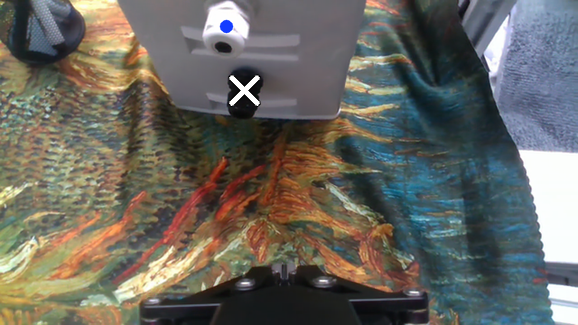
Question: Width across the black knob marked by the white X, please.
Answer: 2.4 cm

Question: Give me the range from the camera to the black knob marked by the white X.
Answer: 32.8 cm

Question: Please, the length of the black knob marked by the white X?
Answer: 4.1 cm

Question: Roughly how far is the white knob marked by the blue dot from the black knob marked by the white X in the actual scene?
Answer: 8.8 cm

